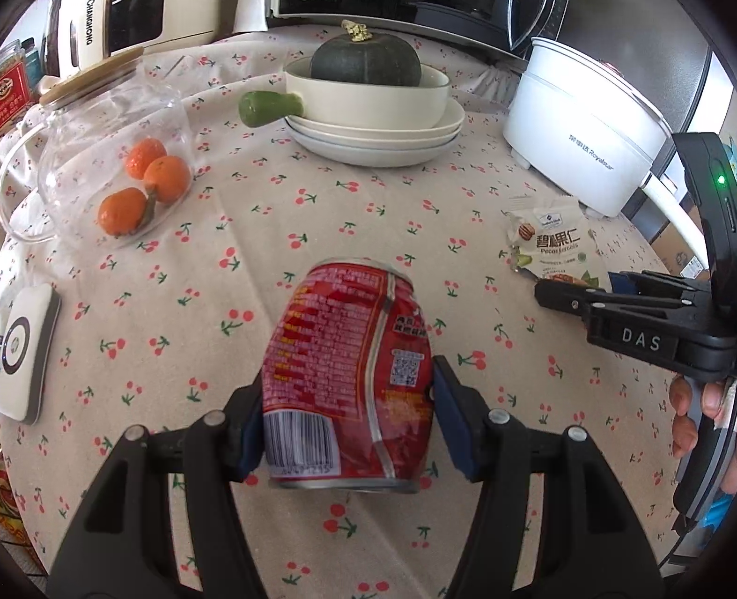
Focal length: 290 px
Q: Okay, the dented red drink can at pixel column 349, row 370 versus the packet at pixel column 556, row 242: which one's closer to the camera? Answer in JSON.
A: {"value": "dented red drink can"}
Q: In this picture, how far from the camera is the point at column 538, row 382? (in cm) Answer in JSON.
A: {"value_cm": 14.7}
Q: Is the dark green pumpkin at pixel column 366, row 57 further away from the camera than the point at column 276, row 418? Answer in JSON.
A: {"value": true}
